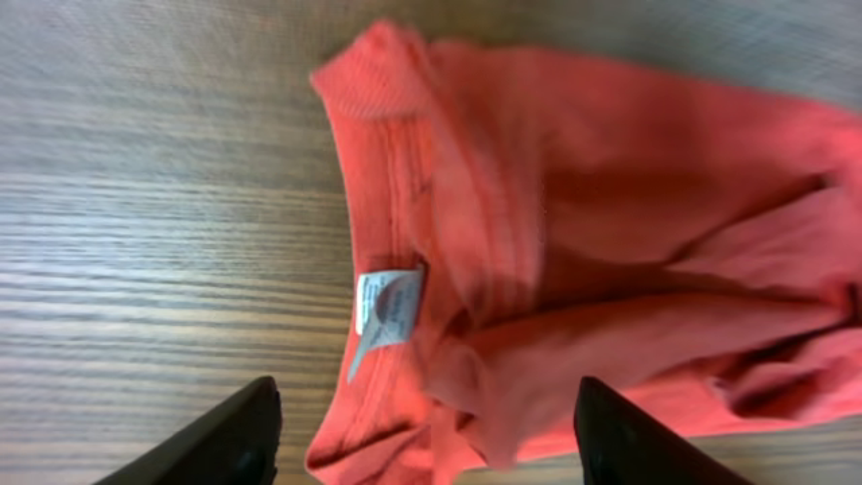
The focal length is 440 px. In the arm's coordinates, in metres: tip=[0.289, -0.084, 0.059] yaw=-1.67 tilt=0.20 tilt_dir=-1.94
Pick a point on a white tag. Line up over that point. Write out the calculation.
White tag: pixel (387, 288)
Spot straight below the gripper: (391, 245)
Offset right in the image ~ -0.002 m
Offset up in the image ~ -0.015 m
Image right, in the arm's axes = (cos(yaw), sin(yaw)) = (cos(-1.67), sin(-1.67)) = (-0.099, -0.995)
Image up, in the arm's axes = (-sin(yaw), cos(yaw)) = (0.995, -0.099)
Move = offset right * image right + offset up * image up = -0.002 * (-0.099, -0.995) + (-0.015) * (0.995, -0.099) = (-0.015, 0.003) m
Target = tip + move = (0.289, -0.084) + (-0.015, 0.003) = (0.274, -0.081) m
Distance to move = sqrt((-0.015)**2 + 0.003**2) = 0.015 m
Lined up before moving (within 0.02 m)? 0.015 < 0.02, so yes
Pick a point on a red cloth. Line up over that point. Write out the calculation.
Red cloth: pixel (617, 197)
Spot straight below the gripper: (391, 245)
Offset right in the image ~ 0.084 m
Offset up in the image ~ 0.012 m
Image right, in the arm's axes = (cos(yaw), sin(yaw)) = (cos(-1.67), sin(-1.67)) = (-0.099, -0.995)
Image up, in the arm's axes = (-sin(yaw), cos(yaw)) = (0.995, -0.099)
Move = offset right * image right + offset up * image up = 0.084 * (-0.099, -0.995) + 0.012 * (0.995, -0.099) = (0.004, -0.085) m
Target = tip + move = (0.289, -0.084) + (0.004, -0.085) = (0.293, -0.169) m
Distance to move = sqrt(0.004**2 + (-0.085)**2) = 0.085 m
Lined up before moving (within 0.02 m)? 0.085 >= 0.02, so no
